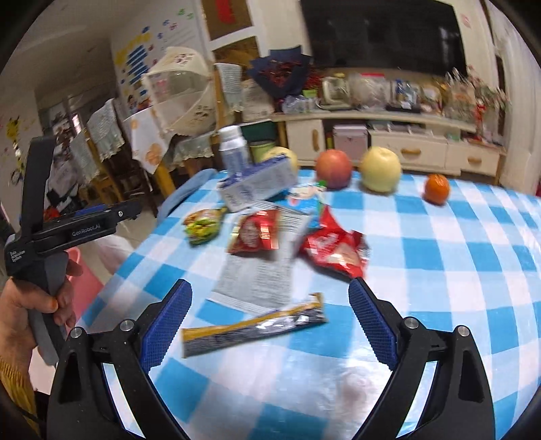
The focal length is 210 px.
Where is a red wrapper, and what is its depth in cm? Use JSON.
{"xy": [338, 249], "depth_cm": 22.0}
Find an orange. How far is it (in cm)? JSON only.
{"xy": [436, 187], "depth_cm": 26.3}
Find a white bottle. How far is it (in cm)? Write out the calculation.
Position in the image: (233, 147)
Edges: (220, 153), (247, 146)
Apparent size = √((247 − 220)² + (153 − 146)²) = 28 px
Actual size ≈ 5.4 cm
Distance from the camera = focal length × actual size ÷ apparent size = 210 × 5.4 ÷ 28 = 40.5 cm
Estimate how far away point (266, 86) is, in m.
1.20
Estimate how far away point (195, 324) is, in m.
0.20
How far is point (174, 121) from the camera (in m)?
1.11
